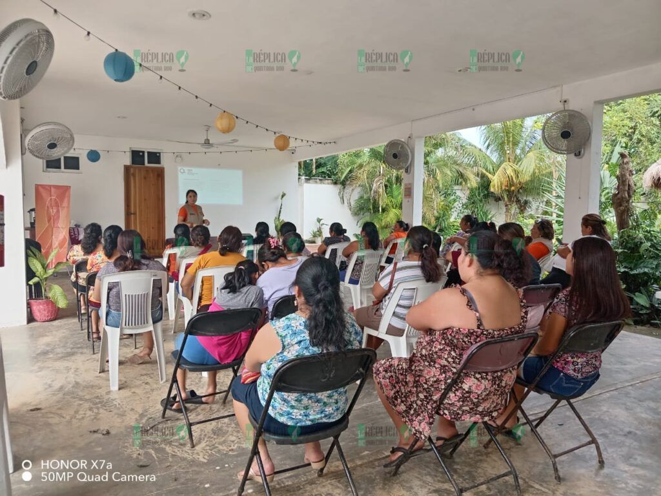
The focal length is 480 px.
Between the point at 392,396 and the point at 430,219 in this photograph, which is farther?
the point at 430,219

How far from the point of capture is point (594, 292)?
2.20 meters

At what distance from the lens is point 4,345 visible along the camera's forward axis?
427 cm

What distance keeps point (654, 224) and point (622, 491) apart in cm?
583

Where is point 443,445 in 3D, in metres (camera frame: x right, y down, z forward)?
(0.52, 0.92, 2.21)

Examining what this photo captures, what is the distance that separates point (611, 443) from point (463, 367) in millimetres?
1355

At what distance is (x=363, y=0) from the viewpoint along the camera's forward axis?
3557 mm

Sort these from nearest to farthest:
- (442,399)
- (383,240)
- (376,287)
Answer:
(442,399) → (376,287) → (383,240)

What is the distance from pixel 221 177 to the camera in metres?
11.7

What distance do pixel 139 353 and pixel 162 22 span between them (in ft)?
9.05

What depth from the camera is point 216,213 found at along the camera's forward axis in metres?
11.7

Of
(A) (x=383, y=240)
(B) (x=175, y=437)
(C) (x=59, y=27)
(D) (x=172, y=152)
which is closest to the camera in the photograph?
(B) (x=175, y=437)

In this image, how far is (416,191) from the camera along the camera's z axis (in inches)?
338

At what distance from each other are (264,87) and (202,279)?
3500mm

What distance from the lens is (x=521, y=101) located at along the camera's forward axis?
6.50m

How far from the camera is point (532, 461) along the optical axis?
2.35 metres

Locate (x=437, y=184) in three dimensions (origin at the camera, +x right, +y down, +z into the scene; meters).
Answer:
(2.56, -1.52, 11.35)

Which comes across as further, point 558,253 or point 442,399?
point 558,253

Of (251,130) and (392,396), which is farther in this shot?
(251,130)

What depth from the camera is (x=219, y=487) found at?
206 centimetres

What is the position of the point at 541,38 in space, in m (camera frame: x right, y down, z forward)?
(1.91, -1.90, 4.31)

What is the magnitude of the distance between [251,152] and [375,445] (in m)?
10.4

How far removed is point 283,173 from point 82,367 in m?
9.38
